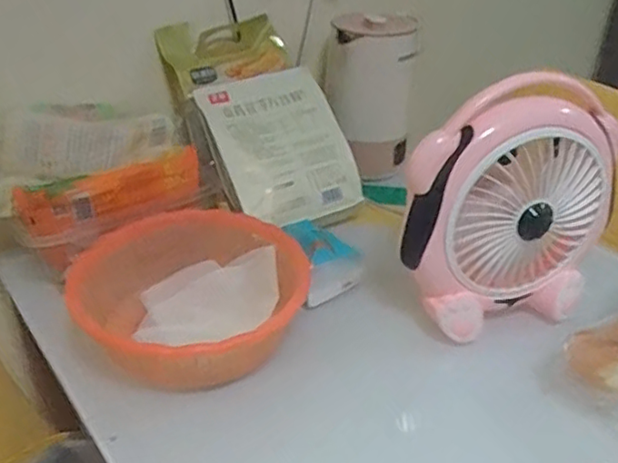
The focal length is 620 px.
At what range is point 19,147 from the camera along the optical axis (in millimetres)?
699

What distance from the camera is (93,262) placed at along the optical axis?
701 millimetres

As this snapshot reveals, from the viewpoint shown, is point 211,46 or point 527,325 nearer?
point 527,325

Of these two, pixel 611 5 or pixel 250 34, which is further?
pixel 611 5

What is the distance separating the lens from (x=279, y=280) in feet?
2.320

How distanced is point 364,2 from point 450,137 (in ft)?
1.656

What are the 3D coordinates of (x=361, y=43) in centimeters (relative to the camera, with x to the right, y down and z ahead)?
(8.0, -29.0, 96.0)

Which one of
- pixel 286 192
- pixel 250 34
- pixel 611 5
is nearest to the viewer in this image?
pixel 286 192

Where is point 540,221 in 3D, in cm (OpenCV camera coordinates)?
(24.0, -1.1, 64.8)

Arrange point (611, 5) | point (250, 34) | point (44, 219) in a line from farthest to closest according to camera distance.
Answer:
point (611, 5) > point (250, 34) > point (44, 219)

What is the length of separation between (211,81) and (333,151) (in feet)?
0.654

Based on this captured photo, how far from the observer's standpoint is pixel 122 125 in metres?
0.722

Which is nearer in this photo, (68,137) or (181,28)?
(68,137)

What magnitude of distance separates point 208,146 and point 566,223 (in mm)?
448

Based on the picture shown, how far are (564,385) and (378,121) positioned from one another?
61.8cm

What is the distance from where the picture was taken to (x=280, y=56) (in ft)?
3.115

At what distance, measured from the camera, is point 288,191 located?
0.848 metres

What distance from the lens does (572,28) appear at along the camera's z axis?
1.443 m

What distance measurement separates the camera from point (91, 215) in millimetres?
730

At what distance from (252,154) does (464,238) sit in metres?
0.331

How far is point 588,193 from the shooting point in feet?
2.205

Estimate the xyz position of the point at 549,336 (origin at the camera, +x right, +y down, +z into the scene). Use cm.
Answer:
(28.7, 12.5, 74.4)

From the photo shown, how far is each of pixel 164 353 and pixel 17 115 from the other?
32.4 cm
